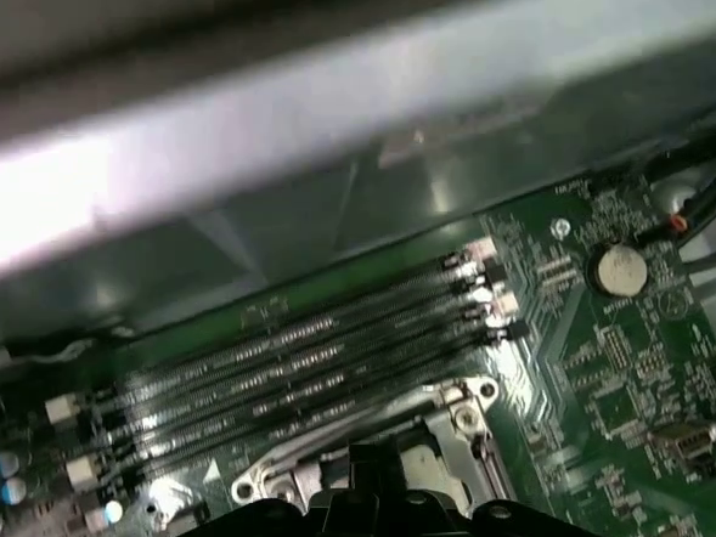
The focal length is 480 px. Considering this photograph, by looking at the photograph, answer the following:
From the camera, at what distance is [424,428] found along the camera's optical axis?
6.71 inches

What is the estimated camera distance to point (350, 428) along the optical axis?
0.170 metres

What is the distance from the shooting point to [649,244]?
0.635ft

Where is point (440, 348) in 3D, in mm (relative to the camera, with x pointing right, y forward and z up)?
(30, 178, -29)

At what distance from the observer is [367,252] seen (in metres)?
0.179

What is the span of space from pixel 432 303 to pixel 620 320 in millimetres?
76

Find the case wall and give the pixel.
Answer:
(266, 136)

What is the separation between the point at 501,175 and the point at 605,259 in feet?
0.260

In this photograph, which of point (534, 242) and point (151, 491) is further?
point (534, 242)

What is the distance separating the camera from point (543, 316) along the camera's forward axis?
0.186 metres

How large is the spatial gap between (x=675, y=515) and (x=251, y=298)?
0.588ft

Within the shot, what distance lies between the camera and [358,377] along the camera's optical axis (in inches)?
6.83

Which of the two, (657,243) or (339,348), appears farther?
(657,243)

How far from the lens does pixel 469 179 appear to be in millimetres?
123

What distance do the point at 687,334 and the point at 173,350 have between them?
0.647 ft

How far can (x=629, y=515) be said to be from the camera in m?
0.180

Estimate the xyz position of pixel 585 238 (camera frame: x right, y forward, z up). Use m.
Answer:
(0.090, 0.192, 0.012)
